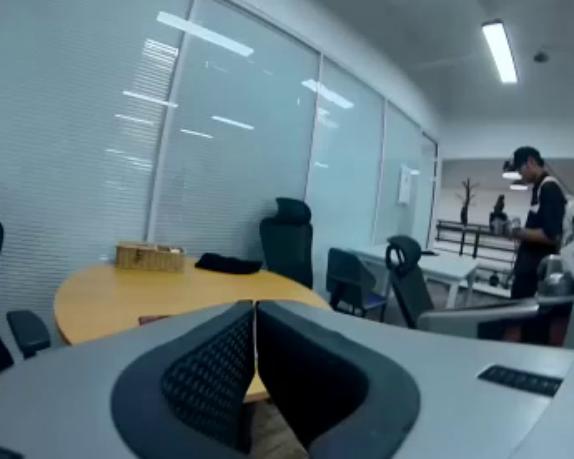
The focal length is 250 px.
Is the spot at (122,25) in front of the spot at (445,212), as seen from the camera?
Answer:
yes
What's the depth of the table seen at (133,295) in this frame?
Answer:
It's roughly 0.75 metres from the lens.
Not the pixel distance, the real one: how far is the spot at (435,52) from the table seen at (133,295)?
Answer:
Estimated: 4.01 metres.
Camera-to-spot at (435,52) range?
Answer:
Close to 2.63 metres.
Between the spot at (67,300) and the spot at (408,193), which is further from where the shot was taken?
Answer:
The farther one is the spot at (408,193).
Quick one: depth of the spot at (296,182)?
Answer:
The depth is 1.76 metres.
